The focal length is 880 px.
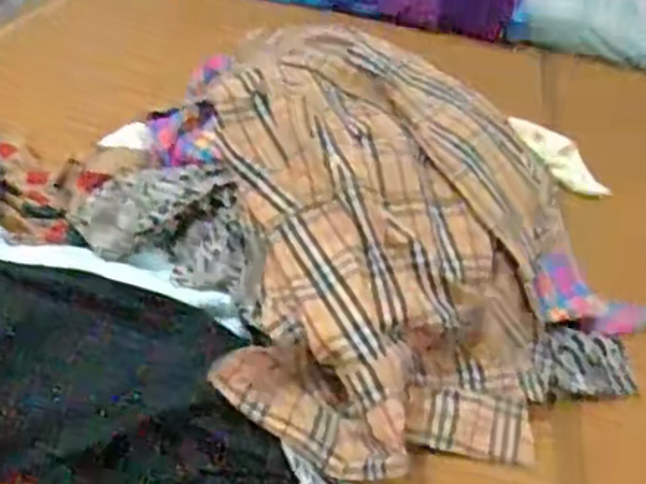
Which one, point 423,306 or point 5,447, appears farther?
point 423,306

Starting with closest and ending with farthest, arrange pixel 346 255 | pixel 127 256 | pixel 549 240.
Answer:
pixel 346 255 < pixel 127 256 < pixel 549 240

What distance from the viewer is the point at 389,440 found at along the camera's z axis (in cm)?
62.6

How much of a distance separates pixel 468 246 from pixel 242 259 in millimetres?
192

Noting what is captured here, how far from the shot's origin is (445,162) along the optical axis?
2.573 ft

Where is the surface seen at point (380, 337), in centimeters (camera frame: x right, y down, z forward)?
(4.1, 7.0, 64.9)

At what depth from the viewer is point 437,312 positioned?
2.301ft

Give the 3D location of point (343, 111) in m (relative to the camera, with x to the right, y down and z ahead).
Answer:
(0.018, -0.116, 0.791)

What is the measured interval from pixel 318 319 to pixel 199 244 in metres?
0.161

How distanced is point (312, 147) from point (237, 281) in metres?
0.128

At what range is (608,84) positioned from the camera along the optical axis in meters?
1.764

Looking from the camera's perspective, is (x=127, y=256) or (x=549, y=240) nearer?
(x=127, y=256)

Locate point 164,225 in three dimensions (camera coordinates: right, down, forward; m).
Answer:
(-0.139, -0.014, 0.768)

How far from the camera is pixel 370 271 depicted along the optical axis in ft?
2.233

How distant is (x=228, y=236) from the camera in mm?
750

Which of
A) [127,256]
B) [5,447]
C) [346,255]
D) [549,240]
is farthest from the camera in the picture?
[549,240]

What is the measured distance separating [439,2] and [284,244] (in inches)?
50.85

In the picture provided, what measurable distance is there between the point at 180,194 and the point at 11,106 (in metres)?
0.547

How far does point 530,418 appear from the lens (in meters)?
0.763

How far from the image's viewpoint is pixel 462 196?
776mm

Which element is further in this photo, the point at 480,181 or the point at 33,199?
the point at 33,199

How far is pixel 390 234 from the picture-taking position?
699 mm

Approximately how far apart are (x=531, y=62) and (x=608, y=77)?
0.156 m
